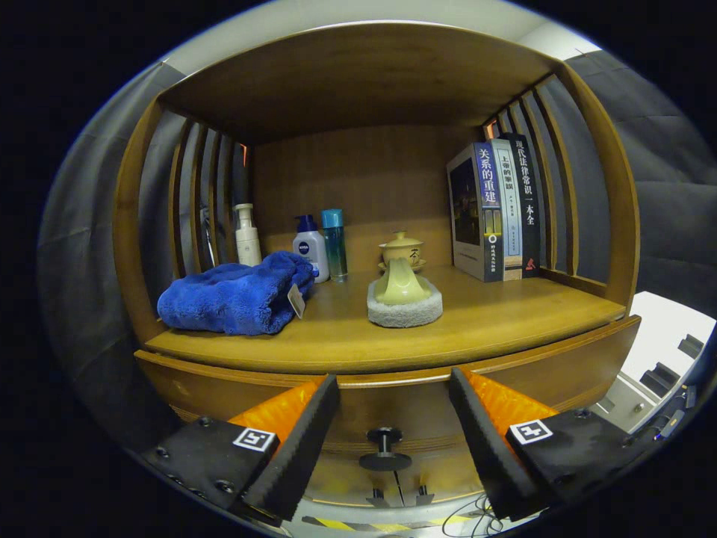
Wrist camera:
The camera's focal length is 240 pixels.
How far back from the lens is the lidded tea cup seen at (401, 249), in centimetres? Somewhere near 39.1 cm.
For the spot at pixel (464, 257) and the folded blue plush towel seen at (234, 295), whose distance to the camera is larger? I think the spot at pixel (464, 257).
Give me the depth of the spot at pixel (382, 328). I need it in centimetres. Roughly 20.8 cm from the viewpoint.
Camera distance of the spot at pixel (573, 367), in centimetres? Somewhere near 11.2 cm.
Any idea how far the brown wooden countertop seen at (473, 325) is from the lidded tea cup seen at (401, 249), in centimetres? About 22.8 cm apart.
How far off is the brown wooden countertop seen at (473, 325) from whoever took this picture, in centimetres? Approximately 18.5 cm.
